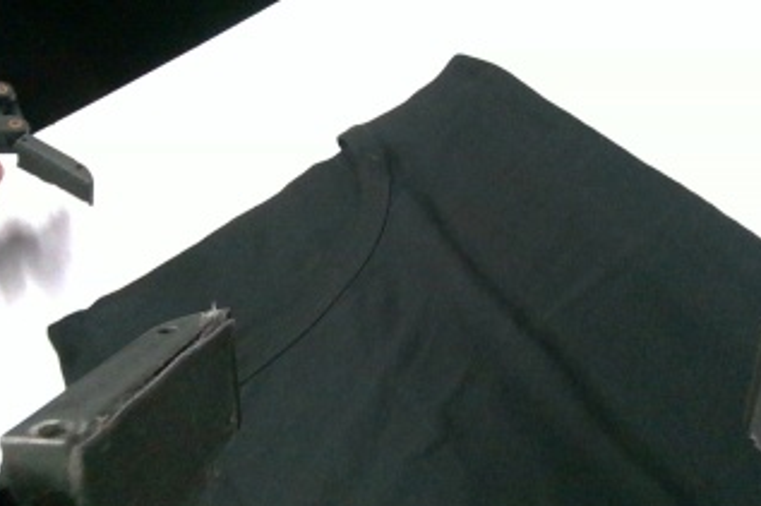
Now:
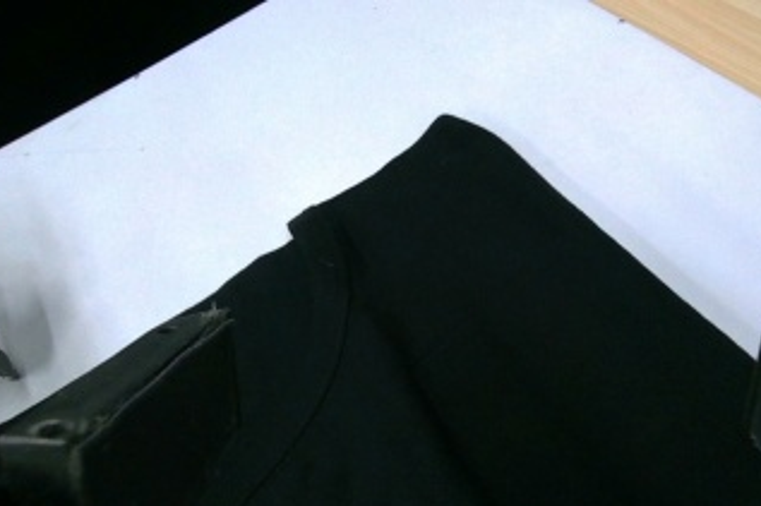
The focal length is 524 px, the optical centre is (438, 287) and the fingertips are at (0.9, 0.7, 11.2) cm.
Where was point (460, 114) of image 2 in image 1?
[472, 53]
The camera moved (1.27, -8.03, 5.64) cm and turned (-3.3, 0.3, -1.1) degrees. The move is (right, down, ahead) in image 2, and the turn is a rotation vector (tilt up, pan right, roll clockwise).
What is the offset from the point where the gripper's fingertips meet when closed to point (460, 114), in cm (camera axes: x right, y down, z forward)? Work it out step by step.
Same point in image 1: (472, 53)
Lens distortion: small
With the camera's turn undone = (472, 53) rotated by (3.3, -0.3, 1.1) degrees = (475, 17)
Parallax in y = 17 - 114 = -97 px
Pixels from centre = 17 - 287 = -270 px
Depth = (focal length · move down - pixels from centre · move ahead) / parallax = (524 · (-8.03) - (-270) · 5.64) / (-97) = (-4207.72 - (-1522.8)) / (-97) = -2684.92 / (-97) = 27.7 cm
Right of the camera = (x - centre x) · depth / focal length = (460 - 438) · 27.7 / 524 = 1.2 cm
Down from the camera = (y - centre y) · depth / focal length = (114 - 287) · 27.7 / 524 = -9.1 cm
Offset = (right, down, depth) - fingertips = (1.2, -9.1, 27.7) - (0.9, 0.7, 11.2) = (0.3, -9.8, 16.5) cm
Between the fingers? no
